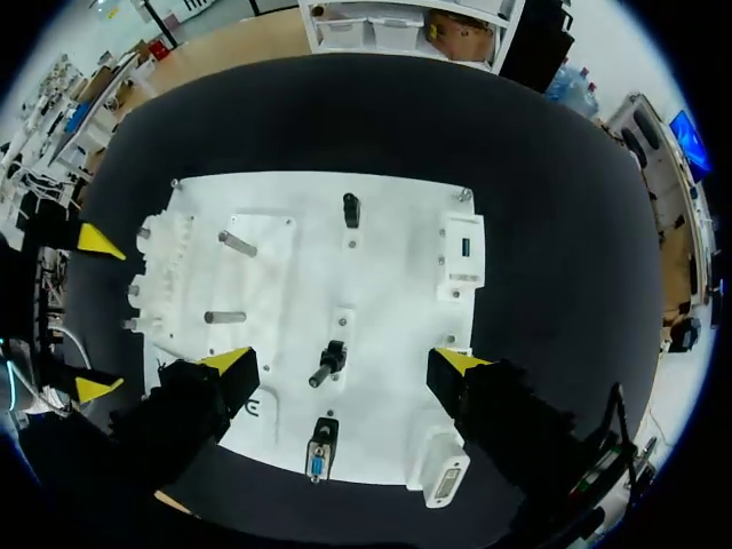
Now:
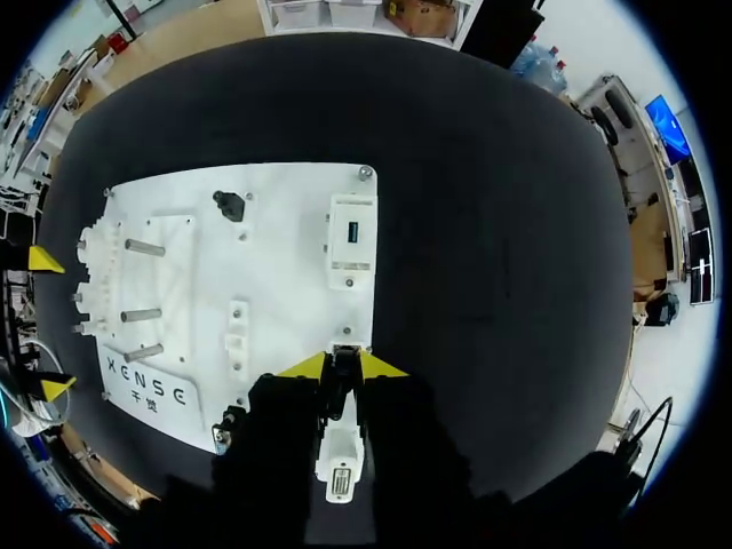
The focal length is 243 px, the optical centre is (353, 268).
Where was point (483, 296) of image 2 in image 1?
[554, 310]
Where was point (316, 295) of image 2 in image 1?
[425, 305]
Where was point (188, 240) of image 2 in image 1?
[285, 243]
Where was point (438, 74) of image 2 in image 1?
[507, 105]
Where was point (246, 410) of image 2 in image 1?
[339, 421]
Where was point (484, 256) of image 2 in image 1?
[555, 275]
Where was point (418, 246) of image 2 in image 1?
[506, 263]
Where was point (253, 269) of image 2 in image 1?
[362, 277]
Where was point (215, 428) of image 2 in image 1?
[312, 442]
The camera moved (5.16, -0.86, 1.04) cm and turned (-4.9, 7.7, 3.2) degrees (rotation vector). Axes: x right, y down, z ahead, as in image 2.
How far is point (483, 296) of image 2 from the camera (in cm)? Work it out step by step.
In image 1: (554, 310)
Lens distortion: too large to triangulate
Depth by eye ≈ 16.5 cm
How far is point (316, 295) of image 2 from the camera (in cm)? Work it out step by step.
In image 1: (425, 305)
Lens distortion: small
Without the rotation = (425, 305) rotated by (4.9, -7.7, -3.2) degrees = (391, 280)
Disparity in x = 391 - 316 = 75 px
Pixels from centre = 391 - 353 = 38 px
Depth = (focal length * move right - pixels from centre * move ahead) / disparity = (243 * 5.16 - 38 * 1.04) / 75 = (1253.88 - 39.52) / 75 = 1214.36 / 75 = 16.2 cm
